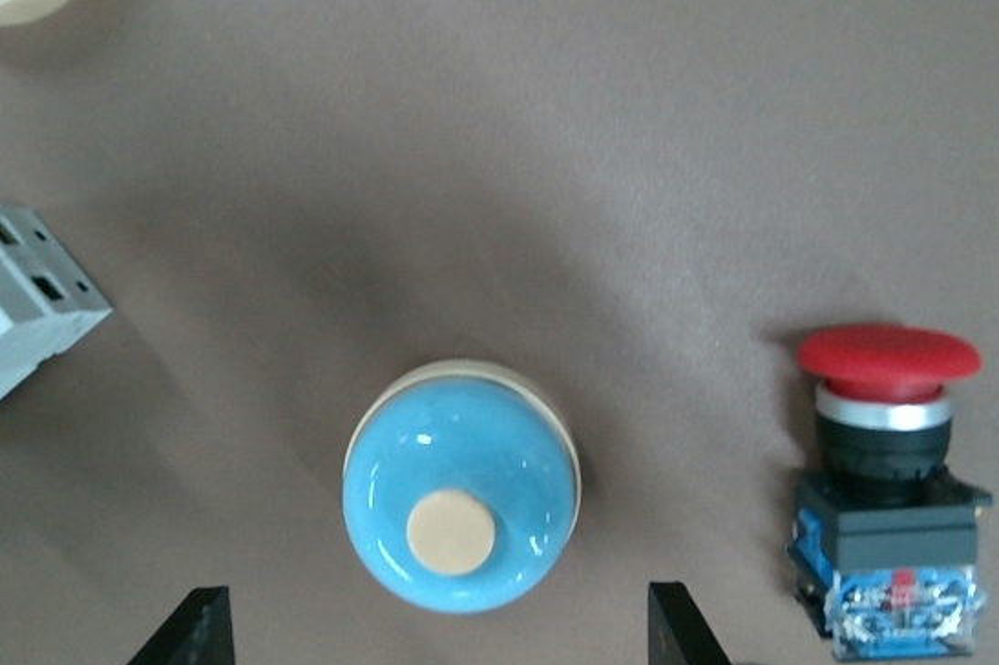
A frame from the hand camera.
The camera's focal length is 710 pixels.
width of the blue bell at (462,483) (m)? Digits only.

0.059

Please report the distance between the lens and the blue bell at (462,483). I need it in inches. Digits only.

6.3

